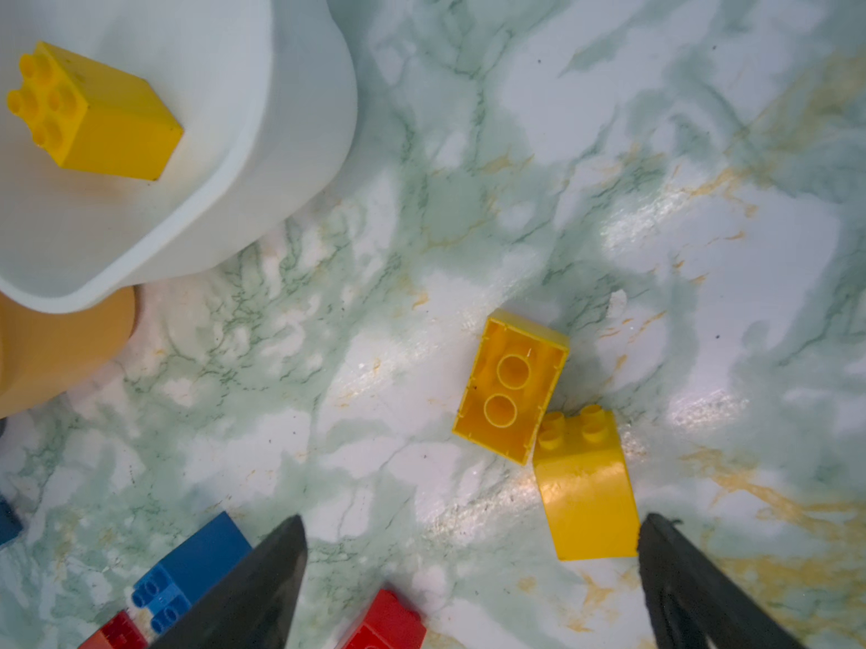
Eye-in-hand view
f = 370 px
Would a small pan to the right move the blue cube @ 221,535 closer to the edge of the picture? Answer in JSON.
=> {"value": "yes"}
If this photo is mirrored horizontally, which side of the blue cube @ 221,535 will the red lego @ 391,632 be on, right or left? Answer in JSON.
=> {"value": "left"}
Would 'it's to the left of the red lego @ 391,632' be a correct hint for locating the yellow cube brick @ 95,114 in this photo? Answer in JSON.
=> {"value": "yes"}
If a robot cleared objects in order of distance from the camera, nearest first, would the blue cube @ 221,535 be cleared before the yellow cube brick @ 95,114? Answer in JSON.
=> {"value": "no"}
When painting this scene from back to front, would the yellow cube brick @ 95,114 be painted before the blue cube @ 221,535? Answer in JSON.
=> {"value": "no"}
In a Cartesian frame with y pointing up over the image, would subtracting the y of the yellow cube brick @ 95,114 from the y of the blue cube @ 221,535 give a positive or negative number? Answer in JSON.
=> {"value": "negative"}
